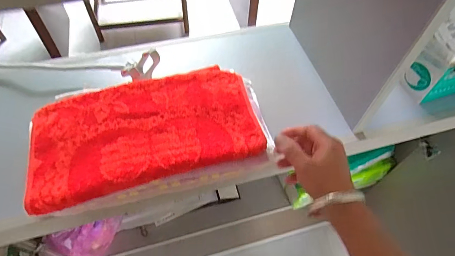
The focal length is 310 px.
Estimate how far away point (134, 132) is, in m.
0.45
